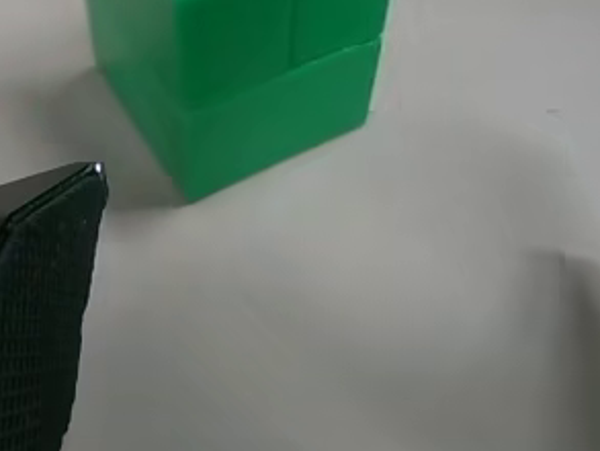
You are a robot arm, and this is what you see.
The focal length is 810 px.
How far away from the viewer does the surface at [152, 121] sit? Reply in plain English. From the viewpoint of this photo, the surface at [152, 121] is 110mm away.
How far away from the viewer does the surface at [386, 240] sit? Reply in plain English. From the viewpoint of this photo, the surface at [386, 240] is 111mm away.
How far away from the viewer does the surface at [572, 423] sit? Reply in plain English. From the viewpoint of this photo, the surface at [572, 423] is 97mm away.
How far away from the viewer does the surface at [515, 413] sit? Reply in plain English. From the viewpoint of this photo, the surface at [515, 413] is 97mm away.
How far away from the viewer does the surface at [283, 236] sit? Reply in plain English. From the viewpoint of this photo, the surface at [283, 236] is 110mm away.
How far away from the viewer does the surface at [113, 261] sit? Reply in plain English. From the viewpoint of this photo, the surface at [113, 261] is 106mm away.
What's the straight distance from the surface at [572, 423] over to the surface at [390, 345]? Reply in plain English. As the crow flies, the surface at [572, 423] to the surface at [390, 345] is 23mm.
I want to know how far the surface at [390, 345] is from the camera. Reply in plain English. From where the picture was taken, the surface at [390, 345] is about 101mm away.
